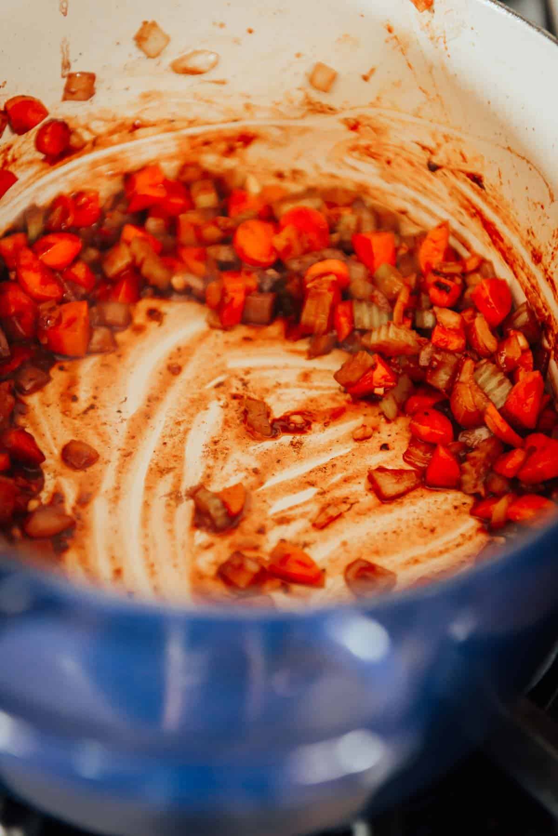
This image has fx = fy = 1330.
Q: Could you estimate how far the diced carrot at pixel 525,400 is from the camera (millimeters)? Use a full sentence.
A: From the lens, the diced carrot at pixel 525,400 is about 418 millimeters away.
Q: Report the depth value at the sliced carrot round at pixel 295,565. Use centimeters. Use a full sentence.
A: The range from the camera to the sliced carrot round at pixel 295,565 is 39.4 centimeters.
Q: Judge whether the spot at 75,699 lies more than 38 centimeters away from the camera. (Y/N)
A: N
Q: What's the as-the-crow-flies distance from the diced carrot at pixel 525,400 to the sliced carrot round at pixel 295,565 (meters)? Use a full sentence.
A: distance from the diced carrot at pixel 525,400 to the sliced carrot round at pixel 295,565 is roughly 0.091 meters
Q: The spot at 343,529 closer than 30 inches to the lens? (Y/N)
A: Y
